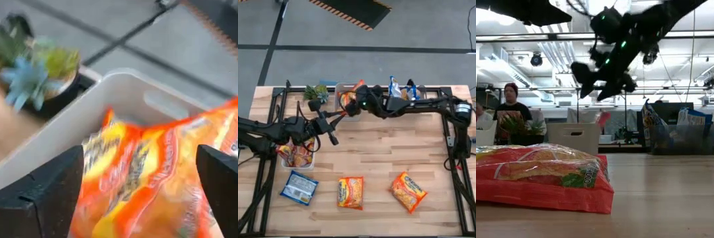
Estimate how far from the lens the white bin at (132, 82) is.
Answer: around 257 mm
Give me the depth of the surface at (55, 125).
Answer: around 212 mm
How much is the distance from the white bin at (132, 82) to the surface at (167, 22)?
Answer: around 2023 mm
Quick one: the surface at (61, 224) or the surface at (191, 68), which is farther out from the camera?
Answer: the surface at (191, 68)
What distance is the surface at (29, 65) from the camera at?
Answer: around 235 mm
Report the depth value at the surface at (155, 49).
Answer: around 1778 mm
